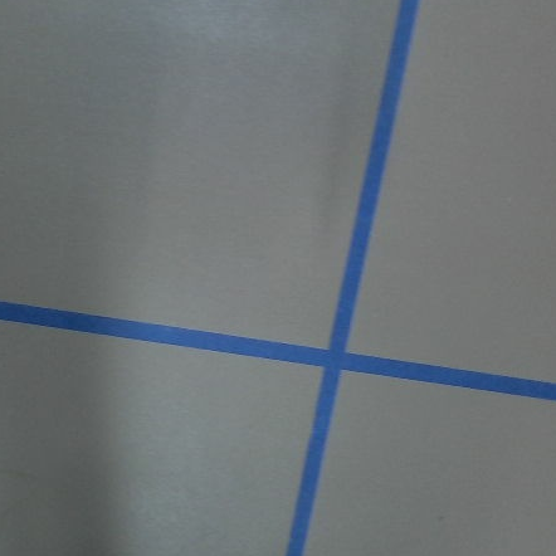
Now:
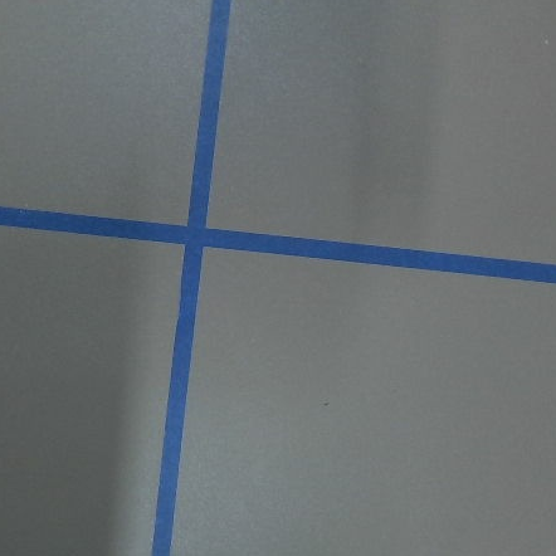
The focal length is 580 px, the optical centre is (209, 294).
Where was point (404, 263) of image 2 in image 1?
[485, 382]
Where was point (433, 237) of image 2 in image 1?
[514, 358]
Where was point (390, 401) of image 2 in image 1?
[461, 511]
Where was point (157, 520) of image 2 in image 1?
out of view
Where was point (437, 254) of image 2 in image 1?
[517, 375]
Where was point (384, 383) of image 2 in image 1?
[457, 493]
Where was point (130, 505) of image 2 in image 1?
out of view
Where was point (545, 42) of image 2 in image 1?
out of view
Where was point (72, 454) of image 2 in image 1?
[154, 552]
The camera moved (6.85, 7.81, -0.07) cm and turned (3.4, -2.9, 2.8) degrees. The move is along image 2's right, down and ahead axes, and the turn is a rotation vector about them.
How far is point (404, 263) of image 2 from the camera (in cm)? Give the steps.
Match in image 1: (485, 382)
Lens distortion: small
Corrected for the turn = (485, 382) rotated by (-3.4, 2.9, -2.8) degrees = (530, 405)
Shift in y = 405 − 263 = 142 px
Pixels from centre = 405 − 294 = 111 px
Depth = (focal length × move down − pixels from centre × move ahead) / shift = (580 × 7.81 − 111 × (-0.07)) / 142 = (4529.8 − (-7.77)) / 142 = 4537.57 / 142 = 32.0 cm
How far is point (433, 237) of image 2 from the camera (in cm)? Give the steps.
Match in image 1: (514, 358)
Lens distortion: small
Corrected for the turn = (514, 358) rotated by (-3.4, 2.9, -2.8) degrees = (559, 379)
Shift in y = 379 − 237 = 142 px
Pixels from centre = 379 − 294 = 85 px
Depth = (focal length × move down − pixels from centre × move ahead) / shift = (580 × 7.81 − 85 × (-0.07)) / 142 = (4529.8 − (-5.95)) / 142 = 4535.75 / 142 = 31.9 cm
